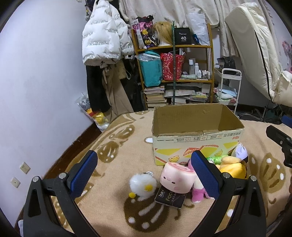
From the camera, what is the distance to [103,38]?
58.6 cm

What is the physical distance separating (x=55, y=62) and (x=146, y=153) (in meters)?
1.104

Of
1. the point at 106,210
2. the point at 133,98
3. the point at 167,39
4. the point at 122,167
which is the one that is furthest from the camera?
the point at 133,98

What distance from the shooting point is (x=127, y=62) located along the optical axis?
3.498 ft

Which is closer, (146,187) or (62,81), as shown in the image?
(146,187)

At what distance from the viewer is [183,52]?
82.4 centimetres

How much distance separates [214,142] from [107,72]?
37.88 inches

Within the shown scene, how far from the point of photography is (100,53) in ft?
1.955

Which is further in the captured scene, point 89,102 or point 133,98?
point 133,98

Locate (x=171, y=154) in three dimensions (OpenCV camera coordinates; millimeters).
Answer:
(66, 88, 262)

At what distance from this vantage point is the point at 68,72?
0.847 meters

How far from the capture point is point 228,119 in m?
0.287

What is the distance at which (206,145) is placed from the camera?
0.236 metres

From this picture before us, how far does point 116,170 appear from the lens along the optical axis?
0.306 metres

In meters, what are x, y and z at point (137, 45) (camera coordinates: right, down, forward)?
(-0.064, -0.658, 0.860)

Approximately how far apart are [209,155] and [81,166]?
0.977 feet

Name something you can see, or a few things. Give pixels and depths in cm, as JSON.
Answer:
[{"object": "white fluffy toy", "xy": [143, 184], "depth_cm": 21.6}]

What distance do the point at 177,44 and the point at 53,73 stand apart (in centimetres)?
112.4
